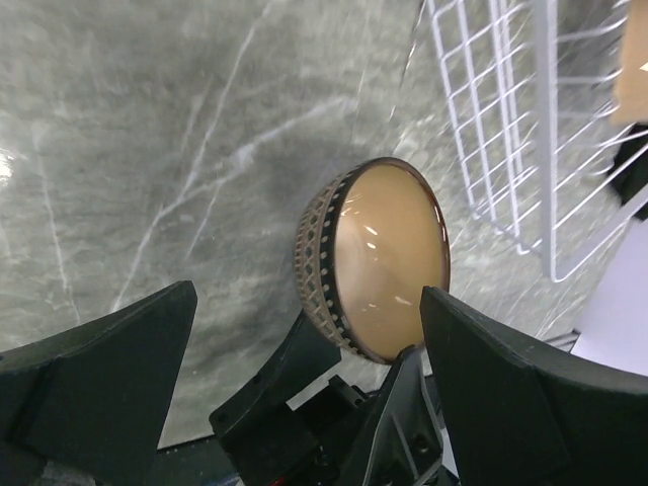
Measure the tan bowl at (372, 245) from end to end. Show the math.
True span ≈ 10.1 cm
Endpoints: (372, 160), (372, 360)
Apparent span = 360 - 160 = 200 px
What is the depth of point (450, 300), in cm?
12.3
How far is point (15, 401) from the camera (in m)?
0.063
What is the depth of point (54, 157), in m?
0.206
